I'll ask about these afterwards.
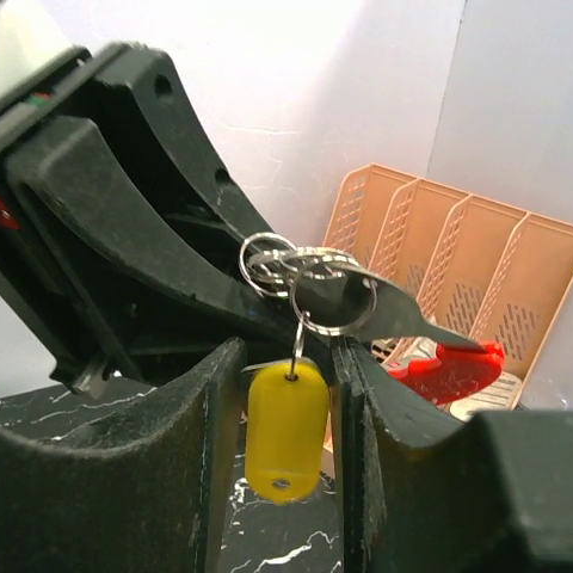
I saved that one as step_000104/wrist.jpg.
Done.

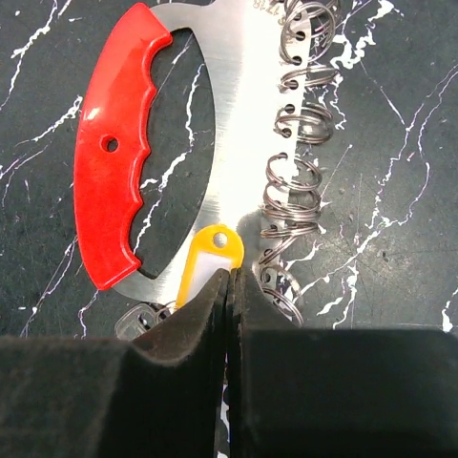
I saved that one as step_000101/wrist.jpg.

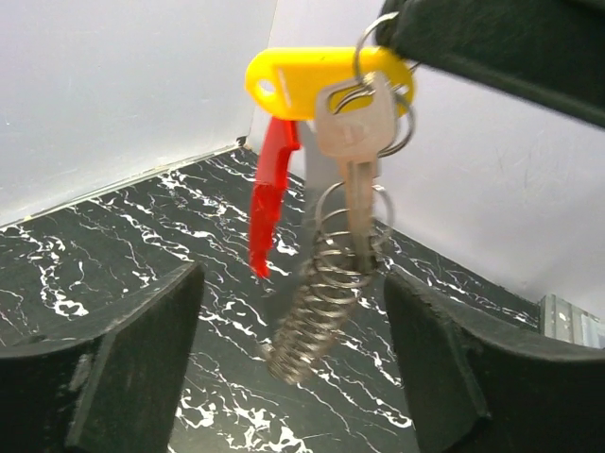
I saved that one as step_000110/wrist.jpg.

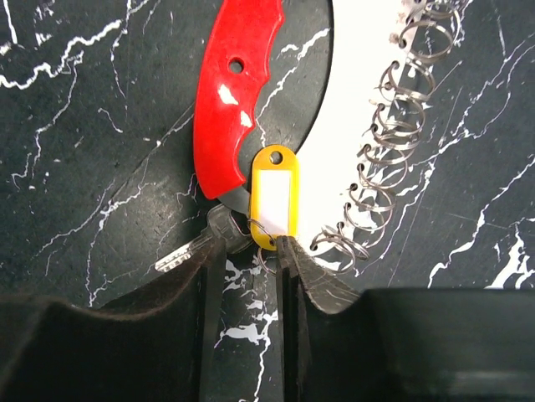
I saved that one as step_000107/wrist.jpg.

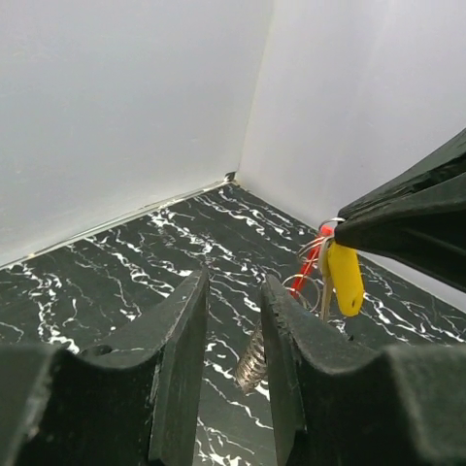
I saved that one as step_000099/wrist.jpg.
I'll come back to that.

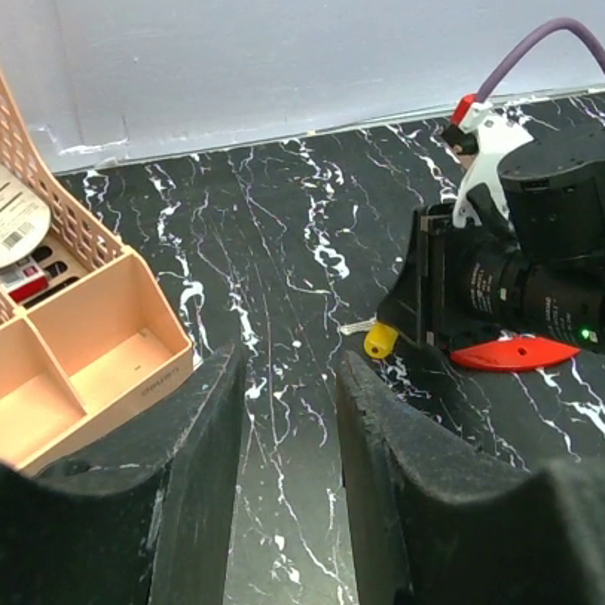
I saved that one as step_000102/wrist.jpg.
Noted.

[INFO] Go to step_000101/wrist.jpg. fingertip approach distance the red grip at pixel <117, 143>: 44 millimeters.
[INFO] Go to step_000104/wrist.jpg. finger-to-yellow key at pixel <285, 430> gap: 31 millimeters.
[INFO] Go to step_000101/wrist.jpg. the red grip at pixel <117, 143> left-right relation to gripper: Left.
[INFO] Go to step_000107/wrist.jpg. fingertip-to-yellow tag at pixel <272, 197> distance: 23 millimeters.
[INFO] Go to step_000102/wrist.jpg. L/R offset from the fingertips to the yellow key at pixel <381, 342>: 68 millimeters to the right.
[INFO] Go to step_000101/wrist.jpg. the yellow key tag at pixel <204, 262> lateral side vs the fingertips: Left.
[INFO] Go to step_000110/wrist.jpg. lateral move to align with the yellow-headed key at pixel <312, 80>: 6 millimeters to the right.
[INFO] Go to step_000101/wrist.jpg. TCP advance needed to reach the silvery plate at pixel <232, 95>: 59 millimeters.
